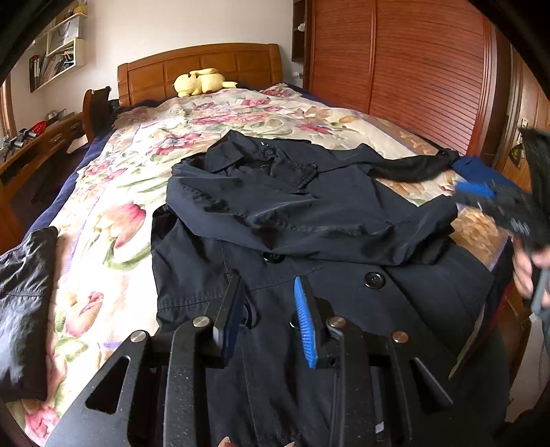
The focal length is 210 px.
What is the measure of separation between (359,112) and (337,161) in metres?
0.515

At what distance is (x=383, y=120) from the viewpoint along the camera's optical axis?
2.336 feet

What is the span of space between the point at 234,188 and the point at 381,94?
104.4cm

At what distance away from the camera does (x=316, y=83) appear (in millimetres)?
1294

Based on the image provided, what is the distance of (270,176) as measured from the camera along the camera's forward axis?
16.04 inches

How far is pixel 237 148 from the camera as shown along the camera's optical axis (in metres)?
0.493

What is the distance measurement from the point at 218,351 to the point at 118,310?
22.2cm

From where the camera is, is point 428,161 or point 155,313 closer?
point 155,313

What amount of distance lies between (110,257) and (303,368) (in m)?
0.310

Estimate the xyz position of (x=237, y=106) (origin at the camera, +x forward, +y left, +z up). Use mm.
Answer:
(1075, 195, 729)

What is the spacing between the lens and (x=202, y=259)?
0.825 ft

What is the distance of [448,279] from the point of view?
197 millimetres

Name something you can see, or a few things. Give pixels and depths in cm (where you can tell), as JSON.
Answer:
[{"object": "dark navy double-breasted coat", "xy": [309, 220], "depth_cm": 31.1}, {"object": "floral bedspread", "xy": [113, 220], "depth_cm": 32.5}, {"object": "folded dark garment", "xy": [24, 306]}, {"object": "yellow plush toy", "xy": [203, 81], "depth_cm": 115.8}, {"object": "wardrobe", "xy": [412, 69]}]

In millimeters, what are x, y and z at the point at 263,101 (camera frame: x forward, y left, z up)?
(1084, 39, 764)

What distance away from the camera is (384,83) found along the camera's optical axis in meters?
0.778

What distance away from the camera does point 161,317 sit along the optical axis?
19.5 cm

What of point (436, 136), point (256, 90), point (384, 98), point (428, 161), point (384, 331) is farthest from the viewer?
point (256, 90)

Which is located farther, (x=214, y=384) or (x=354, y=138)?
(x=354, y=138)
